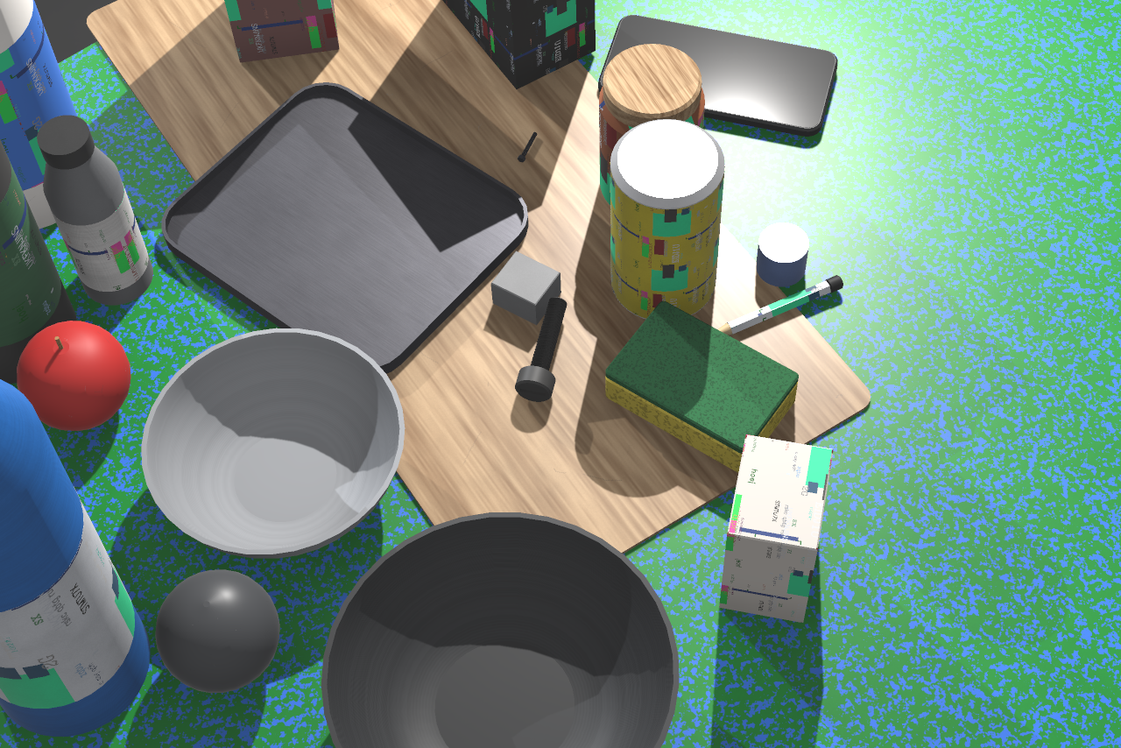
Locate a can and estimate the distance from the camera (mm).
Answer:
(665, 216), 1054 mm

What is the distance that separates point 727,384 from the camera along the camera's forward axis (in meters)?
1.087

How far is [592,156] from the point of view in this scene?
4.006ft

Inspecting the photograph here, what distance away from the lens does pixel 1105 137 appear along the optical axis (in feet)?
4.009

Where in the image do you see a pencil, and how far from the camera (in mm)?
[783,306], 1142 mm

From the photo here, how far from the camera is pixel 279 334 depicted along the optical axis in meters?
1.095

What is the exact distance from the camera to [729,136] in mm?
1231

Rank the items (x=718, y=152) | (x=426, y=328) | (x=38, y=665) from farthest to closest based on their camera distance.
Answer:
(x=426, y=328) → (x=718, y=152) → (x=38, y=665)

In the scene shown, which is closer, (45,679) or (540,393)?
(45,679)

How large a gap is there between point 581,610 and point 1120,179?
18.56 inches

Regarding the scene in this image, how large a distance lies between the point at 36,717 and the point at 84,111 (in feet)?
1.480

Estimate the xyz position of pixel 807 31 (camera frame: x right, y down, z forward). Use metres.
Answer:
(0.171, -0.237, 1.280)

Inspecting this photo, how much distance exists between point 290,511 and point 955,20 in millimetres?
577

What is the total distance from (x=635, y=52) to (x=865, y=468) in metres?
0.288

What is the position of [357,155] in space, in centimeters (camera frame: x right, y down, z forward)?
(-13.4, -14.4, 122.3)

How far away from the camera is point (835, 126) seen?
1233mm

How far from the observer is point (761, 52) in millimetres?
1256

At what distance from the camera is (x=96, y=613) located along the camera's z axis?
94.2 cm
